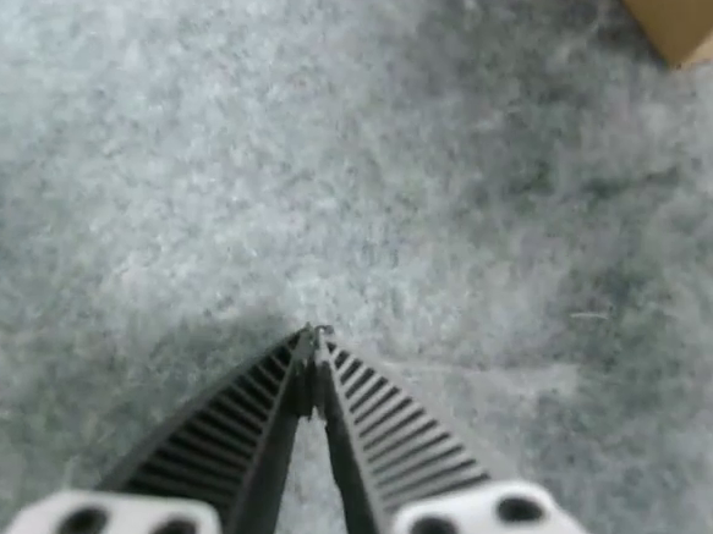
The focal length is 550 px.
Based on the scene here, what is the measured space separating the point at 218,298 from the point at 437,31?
0.360 feet

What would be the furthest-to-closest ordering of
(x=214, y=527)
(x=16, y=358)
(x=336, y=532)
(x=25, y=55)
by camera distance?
(x=25, y=55) → (x=16, y=358) → (x=336, y=532) → (x=214, y=527)

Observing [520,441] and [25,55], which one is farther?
[25,55]

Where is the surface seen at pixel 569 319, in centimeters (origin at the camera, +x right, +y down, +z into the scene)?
(5.8, 1.4, 15.2)

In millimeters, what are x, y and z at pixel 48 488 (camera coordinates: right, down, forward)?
(-86, 62, 154)

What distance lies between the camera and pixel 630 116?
6.47 inches

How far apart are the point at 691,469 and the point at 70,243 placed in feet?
0.612

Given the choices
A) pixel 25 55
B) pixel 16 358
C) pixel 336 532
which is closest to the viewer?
pixel 336 532

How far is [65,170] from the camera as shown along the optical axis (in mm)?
180

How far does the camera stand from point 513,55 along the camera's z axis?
0.173 meters

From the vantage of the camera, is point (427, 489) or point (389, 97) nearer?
point (427, 489)

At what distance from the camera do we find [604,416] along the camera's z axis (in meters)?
0.146

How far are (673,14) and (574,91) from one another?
1.22 inches

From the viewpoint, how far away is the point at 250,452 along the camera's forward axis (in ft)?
0.300

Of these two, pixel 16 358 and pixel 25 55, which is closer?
pixel 16 358

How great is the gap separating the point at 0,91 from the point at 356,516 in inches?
7.52

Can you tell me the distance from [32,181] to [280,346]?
117 mm

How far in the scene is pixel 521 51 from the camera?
0.173 metres

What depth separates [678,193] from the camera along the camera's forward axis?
15.8 cm

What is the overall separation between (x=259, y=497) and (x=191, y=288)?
8.7 cm

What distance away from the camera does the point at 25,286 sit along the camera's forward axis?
6.74 inches

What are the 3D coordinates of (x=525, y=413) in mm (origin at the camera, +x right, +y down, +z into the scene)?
(44, 39, 148)

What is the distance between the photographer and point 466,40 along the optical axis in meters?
0.176
